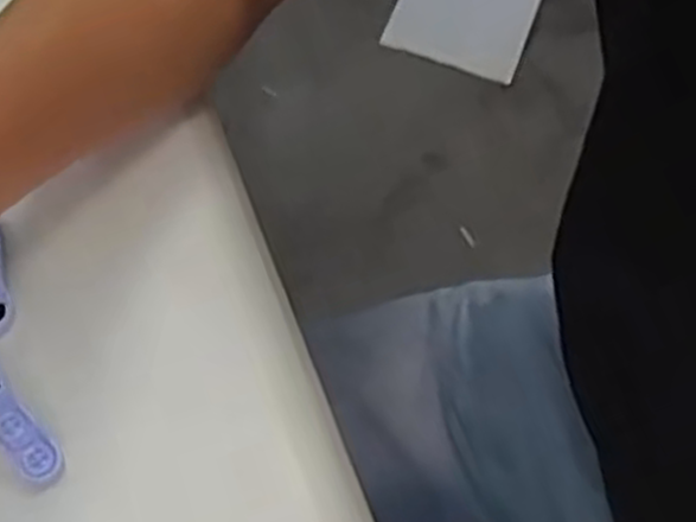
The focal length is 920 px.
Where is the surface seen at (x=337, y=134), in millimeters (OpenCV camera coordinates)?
(-14, -166, 1215)

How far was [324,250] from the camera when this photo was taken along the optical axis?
1.173m

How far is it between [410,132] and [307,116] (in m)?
0.135

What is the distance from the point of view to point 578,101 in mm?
1215

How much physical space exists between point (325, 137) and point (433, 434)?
74.3 cm

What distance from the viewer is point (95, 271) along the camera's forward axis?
1.102ft

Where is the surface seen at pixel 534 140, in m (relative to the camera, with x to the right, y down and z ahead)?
(0.233, -0.154, 1.214)

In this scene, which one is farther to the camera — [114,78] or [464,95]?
[464,95]

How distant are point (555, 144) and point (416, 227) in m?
0.205

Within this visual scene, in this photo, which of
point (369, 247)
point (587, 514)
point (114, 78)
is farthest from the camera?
point (369, 247)

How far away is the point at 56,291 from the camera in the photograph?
1.074 feet

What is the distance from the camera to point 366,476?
1.681 feet

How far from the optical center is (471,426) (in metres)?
0.519

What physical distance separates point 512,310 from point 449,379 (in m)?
0.051

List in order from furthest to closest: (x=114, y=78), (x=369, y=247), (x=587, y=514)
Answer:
(x=369, y=247) → (x=587, y=514) → (x=114, y=78)

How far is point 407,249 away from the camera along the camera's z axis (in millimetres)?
1185

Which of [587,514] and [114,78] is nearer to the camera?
[114,78]

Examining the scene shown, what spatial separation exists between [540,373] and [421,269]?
678mm

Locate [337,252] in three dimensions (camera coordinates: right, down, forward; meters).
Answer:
(-0.014, -0.012, 1.176)

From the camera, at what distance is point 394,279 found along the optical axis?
1171 mm

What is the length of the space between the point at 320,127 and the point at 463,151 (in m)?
0.185

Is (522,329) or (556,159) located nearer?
(522,329)

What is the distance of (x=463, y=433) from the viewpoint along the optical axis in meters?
0.520
